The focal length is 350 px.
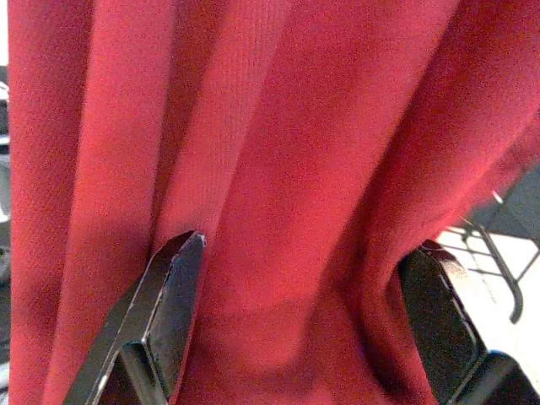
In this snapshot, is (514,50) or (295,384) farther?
(295,384)

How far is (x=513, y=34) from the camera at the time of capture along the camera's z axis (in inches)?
2.65

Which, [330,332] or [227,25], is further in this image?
[330,332]

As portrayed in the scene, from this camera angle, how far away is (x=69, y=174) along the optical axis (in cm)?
10.0

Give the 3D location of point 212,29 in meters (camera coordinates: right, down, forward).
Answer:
(-0.013, -0.038, 0.076)

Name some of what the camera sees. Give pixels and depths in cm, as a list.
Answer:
- red cloth [295,169]: 10.0 cm

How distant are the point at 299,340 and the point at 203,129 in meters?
0.077

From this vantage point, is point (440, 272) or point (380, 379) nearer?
point (440, 272)

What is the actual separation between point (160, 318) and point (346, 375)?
67mm

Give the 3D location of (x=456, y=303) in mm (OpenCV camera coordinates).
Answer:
(40, 22, 73)

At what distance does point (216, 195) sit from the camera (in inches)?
3.75

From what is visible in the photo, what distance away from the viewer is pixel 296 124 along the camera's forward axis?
9.4 centimetres

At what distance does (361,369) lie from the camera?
106 millimetres

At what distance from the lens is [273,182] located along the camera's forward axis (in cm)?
10.2

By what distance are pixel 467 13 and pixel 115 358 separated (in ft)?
0.341

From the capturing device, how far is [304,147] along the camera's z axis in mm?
96

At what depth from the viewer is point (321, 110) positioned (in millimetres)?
91
